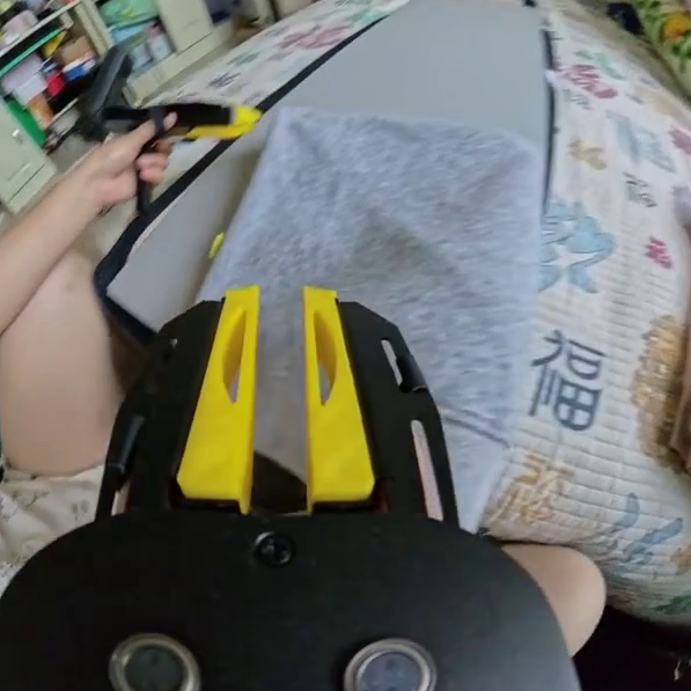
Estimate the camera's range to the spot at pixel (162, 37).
1.657 m
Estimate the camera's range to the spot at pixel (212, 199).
0.452 m
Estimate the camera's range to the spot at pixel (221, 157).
0.500 m
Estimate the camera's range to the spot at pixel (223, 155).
0.502 m
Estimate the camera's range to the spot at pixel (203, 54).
1.992 m
